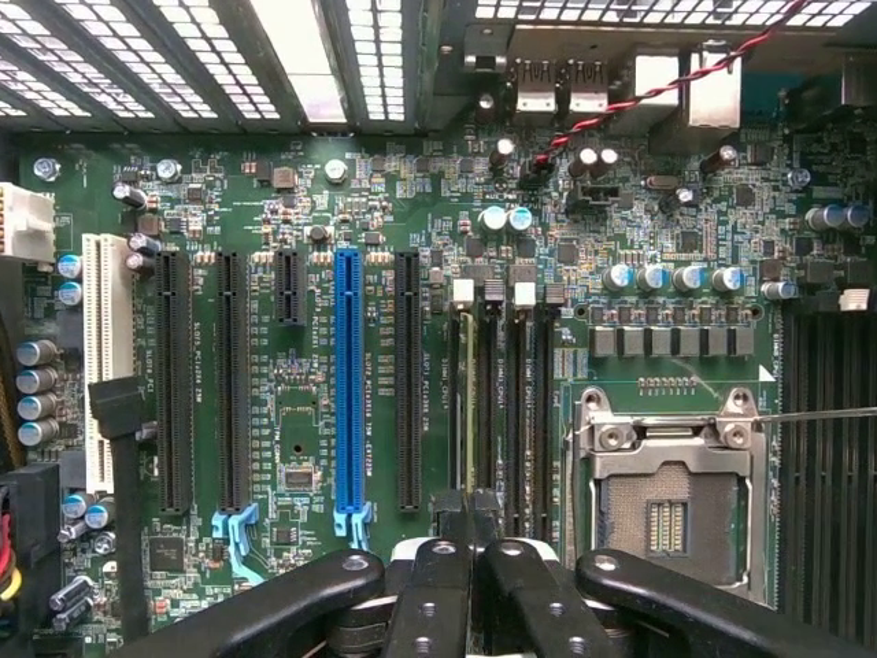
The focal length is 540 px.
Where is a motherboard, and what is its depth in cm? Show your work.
Pixel: (363, 325)
Edge pixels: (28, 397), (781, 375)
Apparent size = √((781 − 28)² + (397 − 375)²) = 753 px
True size ≈ 27.4 cm
Distance = focal length × true size / apparent size = 540 × 27.4 / 753 = 19.6 cm
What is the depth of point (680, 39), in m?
0.165
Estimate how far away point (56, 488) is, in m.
0.188
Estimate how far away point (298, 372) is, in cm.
19.6
